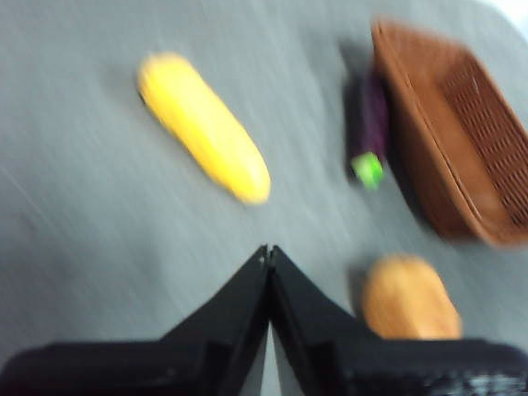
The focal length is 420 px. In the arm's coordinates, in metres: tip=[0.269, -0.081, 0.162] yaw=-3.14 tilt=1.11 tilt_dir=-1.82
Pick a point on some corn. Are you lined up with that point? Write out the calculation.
Corn: at (204, 128)
Going straight down, the gripper lands at: (150, 375)
Offset right in the image ~ 0.001 m
Offset up in the image ~ 0.161 m
Image right, in the arm's axes = (cos(yaw), sin(yaw)) = (cos(-3.14), sin(-3.14)) = (-1.000, -0.002)
Image up, in the arm's axes = (-sin(yaw), cos(yaw)) = (0.002, -1.000)
Move = offset right * image right + offset up * image up = 0.001 * (-1.000, -0.002) + 0.161 * (0.002, -1.000) = (-0.001, -0.161) m
Target = tip + move = (0.269, -0.081) + (-0.001, -0.161) = (0.268, -0.242) m
Length of the move = sqrt((-0.001)**2 + (-0.161)**2) = 0.161 m
Lined up (within 0.02 m)? 0.161 >= 0.02, so no
